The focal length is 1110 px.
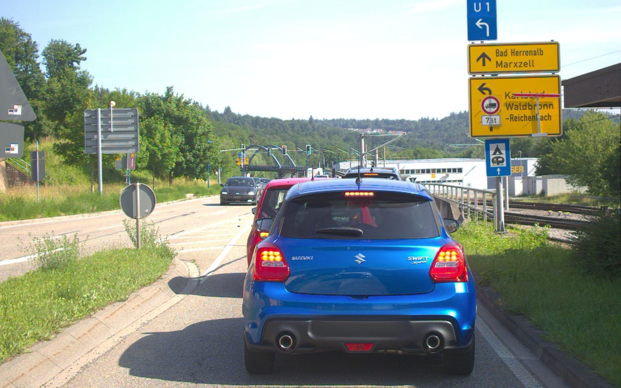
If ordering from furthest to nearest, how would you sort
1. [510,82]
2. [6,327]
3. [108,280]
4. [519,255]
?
[510,82] → [519,255] → [108,280] → [6,327]

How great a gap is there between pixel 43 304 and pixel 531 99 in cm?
1296

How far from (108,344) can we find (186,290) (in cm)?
437

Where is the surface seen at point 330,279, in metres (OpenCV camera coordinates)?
(0.15, 0.63, 7.91)

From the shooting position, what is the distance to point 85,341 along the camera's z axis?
9653 millimetres

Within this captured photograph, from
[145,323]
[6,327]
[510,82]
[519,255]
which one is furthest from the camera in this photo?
[510,82]

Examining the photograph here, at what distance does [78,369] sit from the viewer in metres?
8.73

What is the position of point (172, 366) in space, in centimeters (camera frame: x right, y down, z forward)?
(-110, 142, 896)

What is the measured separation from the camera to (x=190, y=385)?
26.7 ft

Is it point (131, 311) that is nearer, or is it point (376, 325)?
point (376, 325)

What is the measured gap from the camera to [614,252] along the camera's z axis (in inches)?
532

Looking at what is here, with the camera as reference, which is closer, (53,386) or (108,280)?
(53,386)

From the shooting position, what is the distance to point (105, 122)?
63094 millimetres

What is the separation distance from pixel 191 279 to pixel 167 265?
563 millimetres

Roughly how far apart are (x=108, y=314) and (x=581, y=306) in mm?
4651

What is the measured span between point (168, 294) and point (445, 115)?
32.7ft

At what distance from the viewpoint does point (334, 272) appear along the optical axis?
7.89 metres

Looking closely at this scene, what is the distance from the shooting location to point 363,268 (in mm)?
7588

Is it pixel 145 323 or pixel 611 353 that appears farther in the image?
pixel 145 323

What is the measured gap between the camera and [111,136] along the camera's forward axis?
207 ft

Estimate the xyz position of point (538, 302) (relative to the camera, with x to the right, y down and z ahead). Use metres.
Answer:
(2.25, 1.10, 10.86)

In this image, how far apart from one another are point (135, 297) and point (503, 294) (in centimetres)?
427

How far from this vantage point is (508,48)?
2173cm
